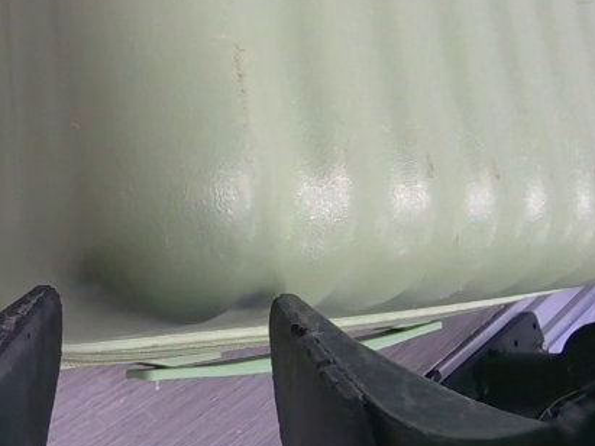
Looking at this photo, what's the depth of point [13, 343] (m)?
~0.098 metres.
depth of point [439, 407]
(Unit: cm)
~8.2 centimetres.
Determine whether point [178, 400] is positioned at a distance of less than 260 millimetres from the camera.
No.
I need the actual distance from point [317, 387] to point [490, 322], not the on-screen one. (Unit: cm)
~57.3 centimetres.
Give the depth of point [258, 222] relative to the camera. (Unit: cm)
~14.0 centimetres.
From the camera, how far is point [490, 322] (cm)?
~64.0 centimetres.
